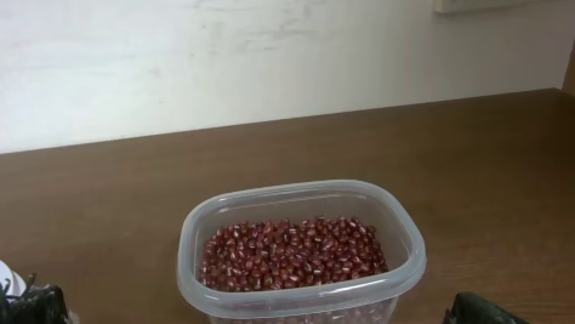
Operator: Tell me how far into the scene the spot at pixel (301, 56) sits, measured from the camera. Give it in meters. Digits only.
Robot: 0.597
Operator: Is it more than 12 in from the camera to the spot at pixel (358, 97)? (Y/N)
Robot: Y
